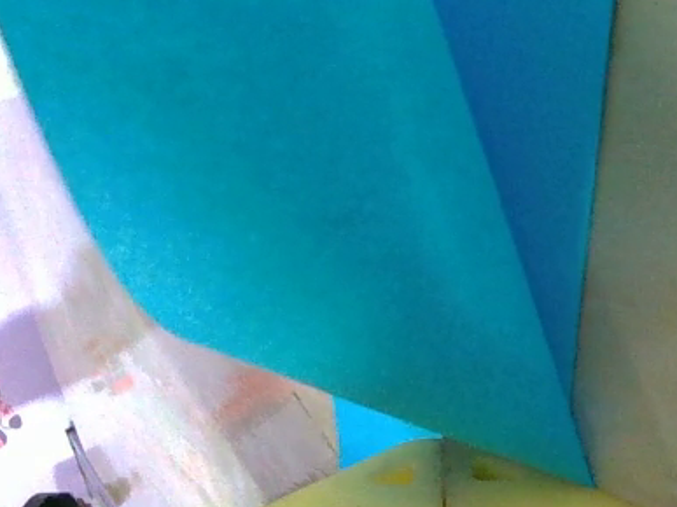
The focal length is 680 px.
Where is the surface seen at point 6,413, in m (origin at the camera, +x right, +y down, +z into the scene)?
(-0.317, 0.153, 0.713)

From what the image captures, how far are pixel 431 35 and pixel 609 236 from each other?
24 millimetres

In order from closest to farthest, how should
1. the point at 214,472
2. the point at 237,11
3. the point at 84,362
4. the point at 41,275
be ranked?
the point at 237,11 → the point at 214,472 → the point at 84,362 → the point at 41,275

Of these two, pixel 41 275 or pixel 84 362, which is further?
pixel 41 275

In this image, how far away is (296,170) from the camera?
0.060m

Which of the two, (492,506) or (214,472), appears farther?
(214,472)

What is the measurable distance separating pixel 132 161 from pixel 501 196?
3.5cm

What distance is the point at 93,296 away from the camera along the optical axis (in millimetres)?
318

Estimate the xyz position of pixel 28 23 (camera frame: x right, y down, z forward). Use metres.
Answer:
(-0.025, -0.019, 0.057)

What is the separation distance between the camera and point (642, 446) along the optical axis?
0.066 m

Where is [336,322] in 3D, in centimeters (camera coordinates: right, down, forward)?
(0.0, 0.7, 6.9)

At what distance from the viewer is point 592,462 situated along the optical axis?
7.3cm

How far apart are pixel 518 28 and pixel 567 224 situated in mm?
19

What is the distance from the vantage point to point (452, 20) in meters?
0.064

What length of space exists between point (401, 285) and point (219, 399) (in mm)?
142

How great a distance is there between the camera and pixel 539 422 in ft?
0.233

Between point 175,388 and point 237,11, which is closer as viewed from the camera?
point 237,11

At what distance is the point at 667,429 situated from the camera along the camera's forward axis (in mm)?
62

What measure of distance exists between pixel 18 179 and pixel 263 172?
386 millimetres

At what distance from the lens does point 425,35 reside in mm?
55

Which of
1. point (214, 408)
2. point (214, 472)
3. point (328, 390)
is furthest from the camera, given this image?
point (214, 472)

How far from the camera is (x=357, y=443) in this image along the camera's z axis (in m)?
0.116

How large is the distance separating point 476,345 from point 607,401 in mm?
15
